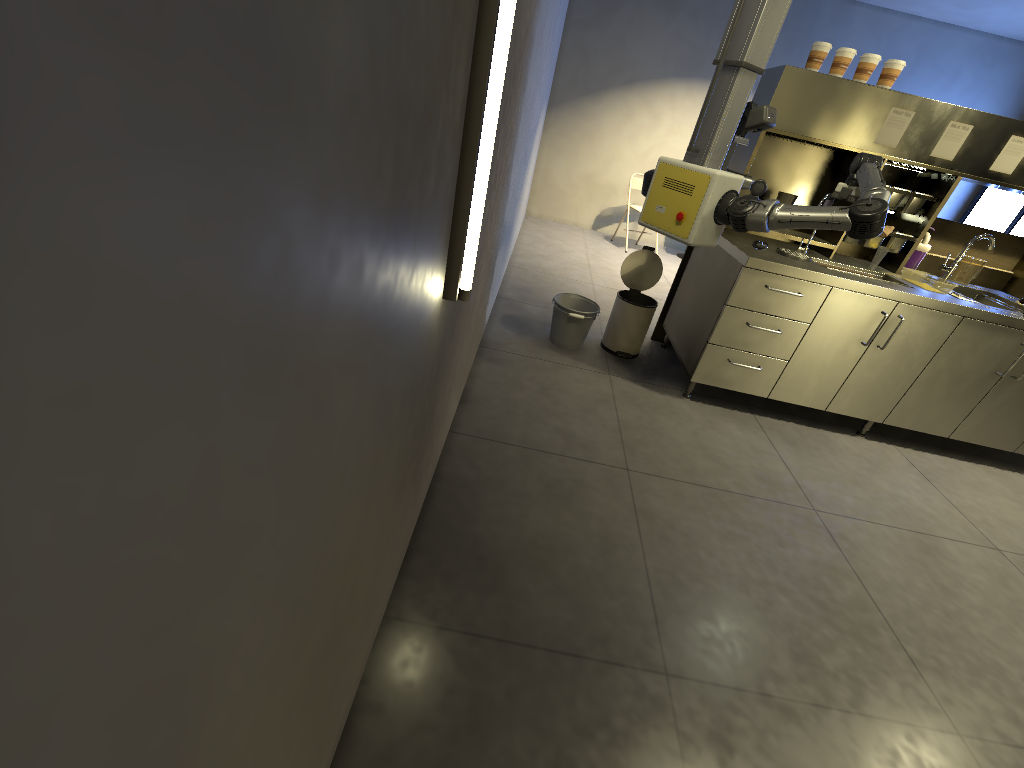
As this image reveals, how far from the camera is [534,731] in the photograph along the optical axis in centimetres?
101.9

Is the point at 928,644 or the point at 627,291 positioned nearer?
the point at 928,644

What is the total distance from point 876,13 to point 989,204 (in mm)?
2458

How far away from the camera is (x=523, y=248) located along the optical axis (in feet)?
14.679

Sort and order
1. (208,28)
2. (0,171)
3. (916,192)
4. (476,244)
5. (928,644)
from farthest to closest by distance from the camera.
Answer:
(916,192) → (928,644) → (476,244) → (208,28) → (0,171)

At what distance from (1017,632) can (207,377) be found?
2434mm

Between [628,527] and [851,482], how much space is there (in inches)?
50.39

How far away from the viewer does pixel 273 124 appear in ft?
0.912

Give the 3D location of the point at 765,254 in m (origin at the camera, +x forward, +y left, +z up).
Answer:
(2.167, -1.206, 0.616)

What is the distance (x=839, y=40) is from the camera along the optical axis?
4.729 metres

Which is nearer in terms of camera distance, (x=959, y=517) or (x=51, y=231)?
(x=51, y=231)

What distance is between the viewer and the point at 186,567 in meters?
0.288

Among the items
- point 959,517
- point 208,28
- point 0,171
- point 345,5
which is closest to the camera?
point 0,171

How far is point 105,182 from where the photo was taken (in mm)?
180

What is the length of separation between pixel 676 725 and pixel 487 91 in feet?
4.715

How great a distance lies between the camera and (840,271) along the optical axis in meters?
2.188

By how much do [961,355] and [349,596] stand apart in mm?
2858

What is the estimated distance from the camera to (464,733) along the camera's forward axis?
0.990 m

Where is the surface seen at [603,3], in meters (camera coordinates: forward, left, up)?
(4.751, -0.954, 3.969)

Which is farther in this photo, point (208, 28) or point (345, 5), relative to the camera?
point (345, 5)

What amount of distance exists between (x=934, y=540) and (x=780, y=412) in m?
0.881

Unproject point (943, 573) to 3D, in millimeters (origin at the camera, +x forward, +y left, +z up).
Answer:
(1719, -1628, -715)

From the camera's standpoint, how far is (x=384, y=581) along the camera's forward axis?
3.513ft
